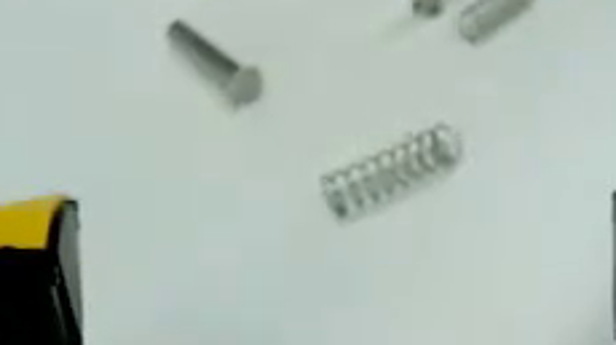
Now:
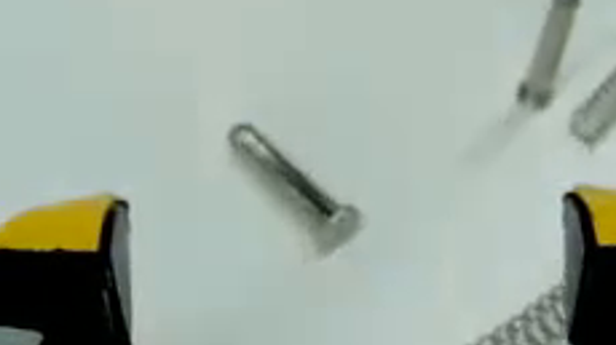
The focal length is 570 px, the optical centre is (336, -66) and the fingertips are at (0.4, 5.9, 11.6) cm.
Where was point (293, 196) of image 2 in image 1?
[211, 67]
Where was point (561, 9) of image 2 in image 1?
out of view
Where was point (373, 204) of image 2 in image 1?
[279, 74]
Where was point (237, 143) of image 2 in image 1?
[173, 36]
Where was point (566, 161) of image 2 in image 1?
[453, 54]
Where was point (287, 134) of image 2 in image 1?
[211, 25]
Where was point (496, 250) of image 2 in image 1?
[380, 108]
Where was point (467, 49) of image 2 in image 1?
out of view
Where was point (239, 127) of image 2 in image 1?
[176, 24]
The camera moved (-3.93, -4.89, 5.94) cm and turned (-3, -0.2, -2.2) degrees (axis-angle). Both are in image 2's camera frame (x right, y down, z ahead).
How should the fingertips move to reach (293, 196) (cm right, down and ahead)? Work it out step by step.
Match in image 1: (211, 67)
Lens distortion: too large to triangulate
Depth by eye ~ 18.5 cm
Right of the camera ~ -1.5 cm
Down from the camera ~ 9.2 cm
From the fingertips = (right, down, depth) - fingertips = (-1.5, 9.2, 18.5) - (0.4, 5.9, 11.6) = (-1.9, 3.3, 6.9) cm
Between the fingers? no
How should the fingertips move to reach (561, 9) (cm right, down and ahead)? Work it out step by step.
Match in image 1: out of view, so can't triangulate
Depth by eye ~ 20.6 cm
Right of the camera ~ 8.6 cm
Down from the camera ~ 2.9 cm
From the fingertips = (right, down, depth) - fingertips = (8.6, 2.9, 20.6) - (0.4, 5.9, 11.6) = (8.2, -3.0, 9.0) cm
Between the fingers? no
